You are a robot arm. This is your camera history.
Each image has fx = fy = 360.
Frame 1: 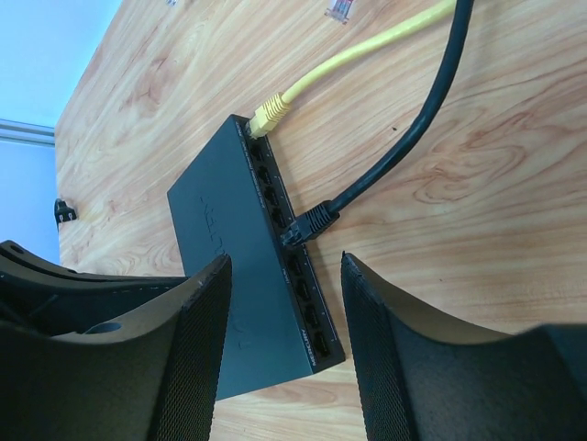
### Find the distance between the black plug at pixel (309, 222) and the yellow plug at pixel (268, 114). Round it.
~7 cm.

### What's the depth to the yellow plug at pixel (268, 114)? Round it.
~21 cm.

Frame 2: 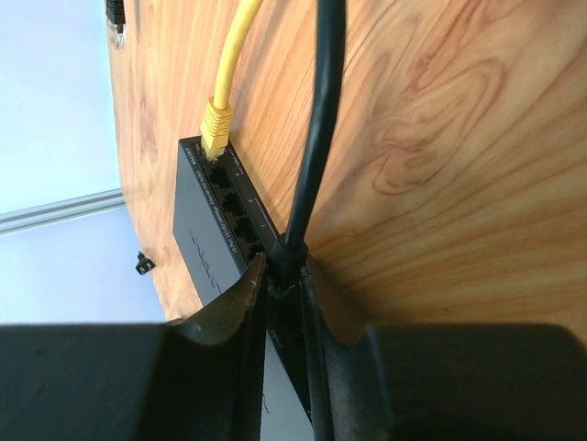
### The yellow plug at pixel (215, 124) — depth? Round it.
~16 cm.

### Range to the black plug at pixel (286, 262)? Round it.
~13 cm.

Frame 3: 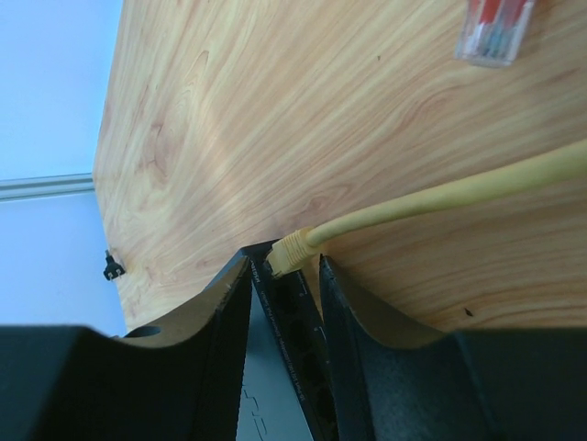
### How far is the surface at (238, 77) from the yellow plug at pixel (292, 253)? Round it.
~10 cm.

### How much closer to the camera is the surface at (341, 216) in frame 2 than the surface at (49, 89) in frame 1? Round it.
46 cm.

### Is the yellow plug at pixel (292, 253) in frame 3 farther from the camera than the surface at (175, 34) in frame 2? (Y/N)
N.

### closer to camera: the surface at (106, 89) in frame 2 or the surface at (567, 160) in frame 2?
The surface at (567, 160) in frame 2.

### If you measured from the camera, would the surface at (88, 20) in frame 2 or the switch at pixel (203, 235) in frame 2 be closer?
The switch at pixel (203, 235) in frame 2.

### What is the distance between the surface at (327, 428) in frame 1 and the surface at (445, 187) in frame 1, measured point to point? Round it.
~14 cm.

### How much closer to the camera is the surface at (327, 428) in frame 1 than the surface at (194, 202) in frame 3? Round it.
7 cm.

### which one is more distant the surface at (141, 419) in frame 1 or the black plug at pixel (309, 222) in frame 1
The black plug at pixel (309, 222) in frame 1.

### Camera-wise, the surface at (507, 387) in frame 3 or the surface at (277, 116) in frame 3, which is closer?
The surface at (507, 387) in frame 3.

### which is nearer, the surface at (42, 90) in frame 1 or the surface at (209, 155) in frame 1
The surface at (209, 155) in frame 1.

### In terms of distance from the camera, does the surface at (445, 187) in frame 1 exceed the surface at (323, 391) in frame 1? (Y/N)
N.

